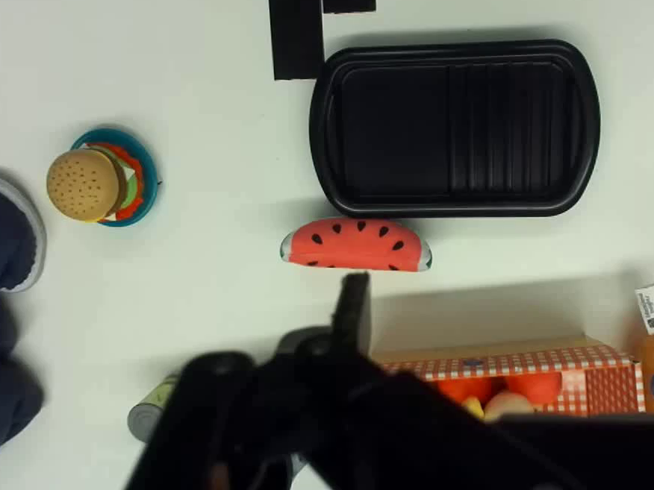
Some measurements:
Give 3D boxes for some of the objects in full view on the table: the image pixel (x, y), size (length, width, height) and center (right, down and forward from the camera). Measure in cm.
- black tray: [512, 128]; [25.5, 15.5, 2.8]; [11.6, -10.5, 49.3] cm

